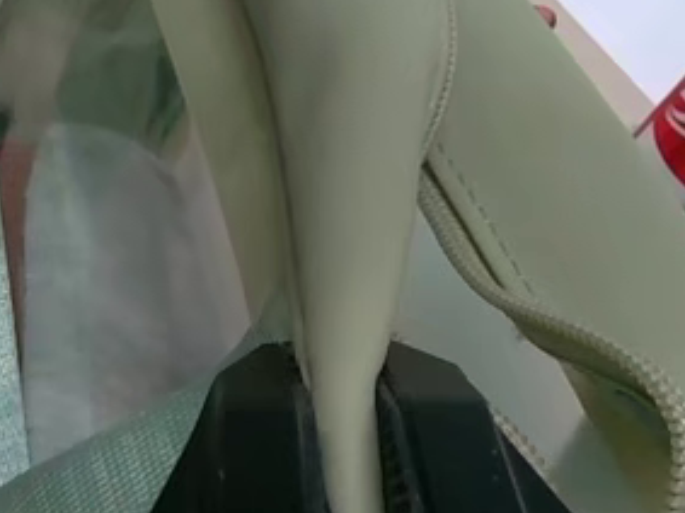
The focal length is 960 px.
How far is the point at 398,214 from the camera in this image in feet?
0.316

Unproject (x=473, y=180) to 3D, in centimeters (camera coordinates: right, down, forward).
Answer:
(1.5, -0.9, 11.5)

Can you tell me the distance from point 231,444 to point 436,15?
0.068m

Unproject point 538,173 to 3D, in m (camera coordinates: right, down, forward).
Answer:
(0.023, -0.010, 0.118)

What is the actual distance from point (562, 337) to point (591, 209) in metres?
0.021

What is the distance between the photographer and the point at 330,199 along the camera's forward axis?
0.310ft

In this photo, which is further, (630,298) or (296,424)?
(630,298)

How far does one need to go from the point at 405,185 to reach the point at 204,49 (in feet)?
0.138

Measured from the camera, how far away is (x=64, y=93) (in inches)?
8.35

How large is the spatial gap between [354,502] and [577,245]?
51 mm

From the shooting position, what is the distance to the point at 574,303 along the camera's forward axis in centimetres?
10.7

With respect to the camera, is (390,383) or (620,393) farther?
(620,393)

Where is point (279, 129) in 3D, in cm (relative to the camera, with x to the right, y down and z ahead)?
(-0.7, -1.4, 10.5)

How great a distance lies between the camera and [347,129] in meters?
0.100

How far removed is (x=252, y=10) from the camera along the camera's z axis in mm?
119

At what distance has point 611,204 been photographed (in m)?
0.117

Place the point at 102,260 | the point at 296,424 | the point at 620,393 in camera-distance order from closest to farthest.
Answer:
the point at 296,424, the point at 620,393, the point at 102,260

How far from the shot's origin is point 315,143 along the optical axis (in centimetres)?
10.0

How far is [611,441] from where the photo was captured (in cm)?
10.1

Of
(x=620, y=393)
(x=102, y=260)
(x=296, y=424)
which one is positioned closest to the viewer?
(x=296, y=424)
